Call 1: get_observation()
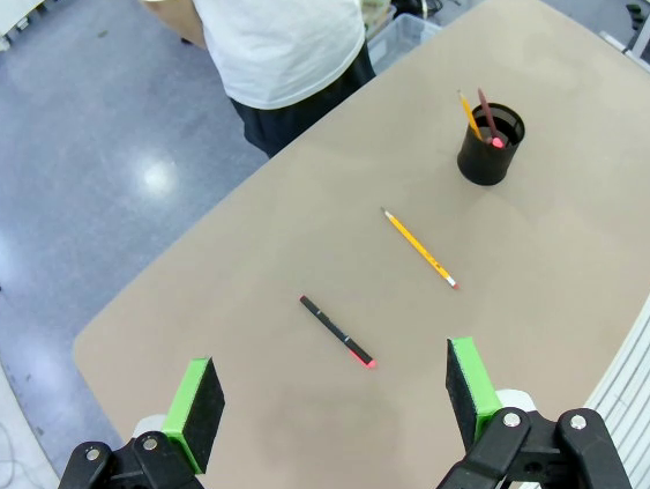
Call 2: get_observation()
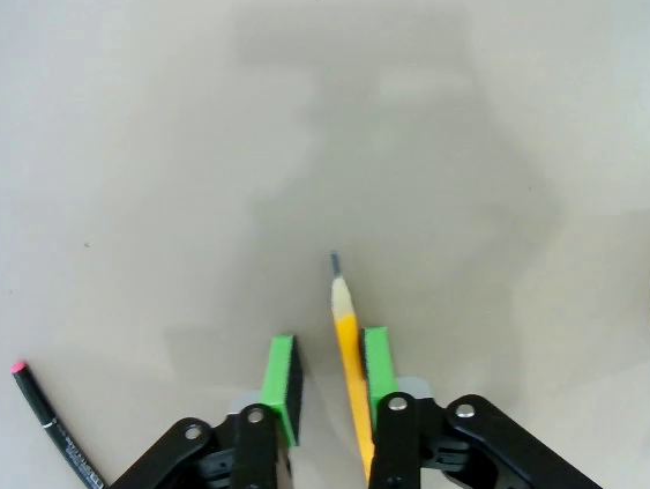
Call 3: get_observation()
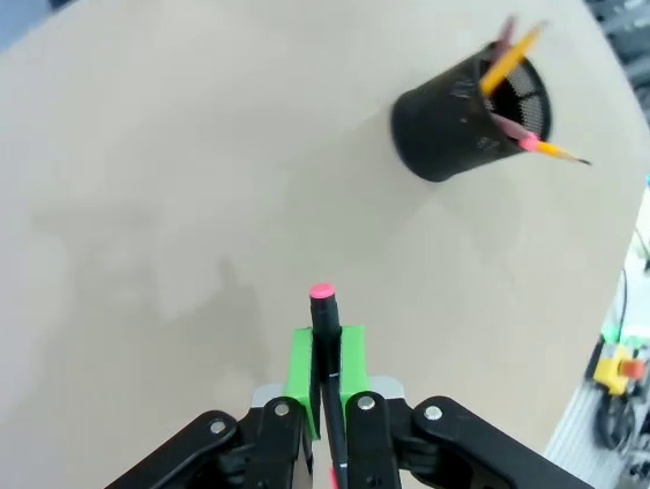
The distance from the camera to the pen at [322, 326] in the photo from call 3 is 0.143 metres.
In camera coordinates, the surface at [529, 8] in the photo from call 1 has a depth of 0.776 metres.
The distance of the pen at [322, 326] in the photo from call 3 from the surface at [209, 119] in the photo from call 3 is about 0.179 metres.
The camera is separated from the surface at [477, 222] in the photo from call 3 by 0.359 metres.
